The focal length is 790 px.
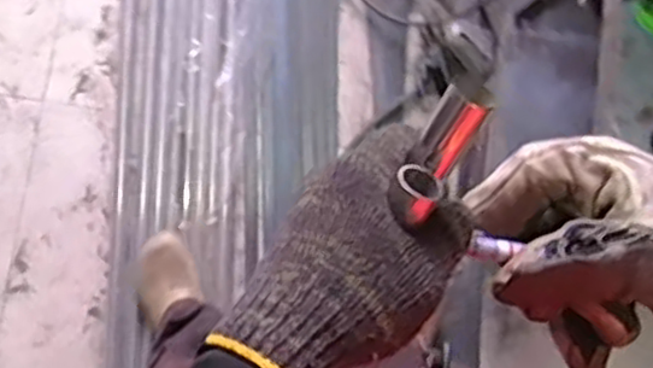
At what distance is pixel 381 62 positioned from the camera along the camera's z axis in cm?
140.5

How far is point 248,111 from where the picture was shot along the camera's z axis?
53.35 inches

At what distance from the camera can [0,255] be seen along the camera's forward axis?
129.8 centimetres

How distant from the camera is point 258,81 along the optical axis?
1.355 metres

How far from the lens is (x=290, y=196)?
136.9 cm

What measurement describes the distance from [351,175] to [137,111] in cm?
101.7

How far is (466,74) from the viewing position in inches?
55.72

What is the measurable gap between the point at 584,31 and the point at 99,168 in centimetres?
81.4

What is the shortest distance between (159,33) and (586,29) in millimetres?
691

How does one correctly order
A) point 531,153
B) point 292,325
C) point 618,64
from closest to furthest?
1. point 292,325
2. point 531,153
3. point 618,64

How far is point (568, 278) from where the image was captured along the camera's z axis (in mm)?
406

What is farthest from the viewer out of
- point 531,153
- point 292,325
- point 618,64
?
point 618,64

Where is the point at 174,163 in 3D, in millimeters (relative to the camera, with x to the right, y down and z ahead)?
(-261, -35, 1335)

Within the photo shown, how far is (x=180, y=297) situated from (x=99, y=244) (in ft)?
0.621

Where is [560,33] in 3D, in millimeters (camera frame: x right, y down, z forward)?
(360, -239, 1282)

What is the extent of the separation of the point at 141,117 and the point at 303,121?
0.279m

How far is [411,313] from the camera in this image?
0.370 metres

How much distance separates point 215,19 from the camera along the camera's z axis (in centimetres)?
134.2

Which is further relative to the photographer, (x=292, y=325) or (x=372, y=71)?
(x=372, y=71)

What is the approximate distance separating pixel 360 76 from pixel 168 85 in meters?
0.338

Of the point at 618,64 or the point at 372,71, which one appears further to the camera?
the point at 372,71

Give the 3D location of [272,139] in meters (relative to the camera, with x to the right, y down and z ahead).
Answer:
(-0.095, -0.078, 1.364)
